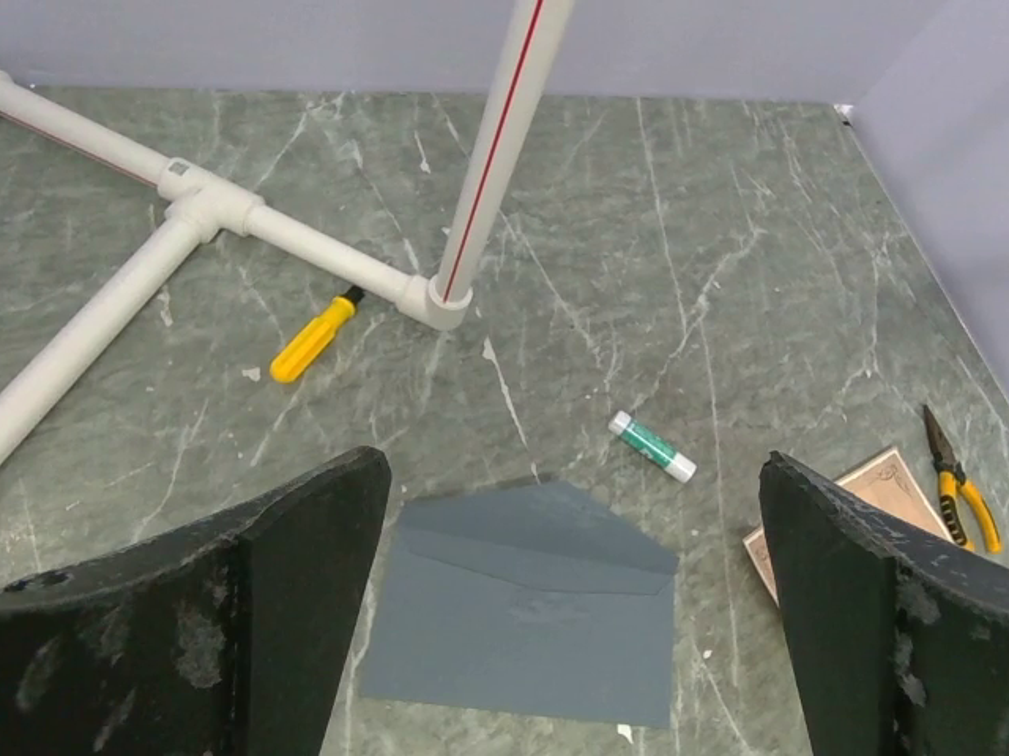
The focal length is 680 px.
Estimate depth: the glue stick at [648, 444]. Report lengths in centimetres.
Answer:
57.0
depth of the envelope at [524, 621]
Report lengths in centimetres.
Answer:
48.6
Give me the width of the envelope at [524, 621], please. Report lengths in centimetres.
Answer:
22.0
